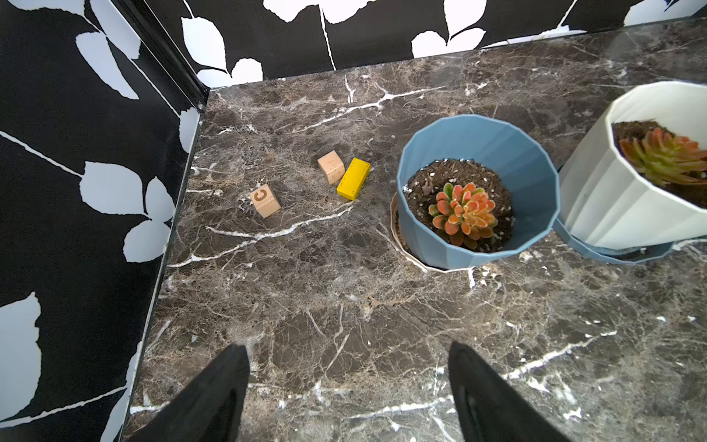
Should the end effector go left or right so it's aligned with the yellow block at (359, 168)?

right

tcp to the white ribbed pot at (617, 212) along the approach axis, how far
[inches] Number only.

5.8

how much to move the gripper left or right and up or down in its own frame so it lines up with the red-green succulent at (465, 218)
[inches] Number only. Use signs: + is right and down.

4.5, 0.9

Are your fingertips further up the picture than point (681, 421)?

yes

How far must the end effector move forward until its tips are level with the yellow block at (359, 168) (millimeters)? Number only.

298

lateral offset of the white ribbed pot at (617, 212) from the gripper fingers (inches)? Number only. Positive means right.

10.1

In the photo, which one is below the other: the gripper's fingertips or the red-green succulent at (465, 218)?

the gripper's fingertips

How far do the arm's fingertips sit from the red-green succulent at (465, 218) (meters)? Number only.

0.190

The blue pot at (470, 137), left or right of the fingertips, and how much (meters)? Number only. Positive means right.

0.133

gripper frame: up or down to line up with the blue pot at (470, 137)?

up

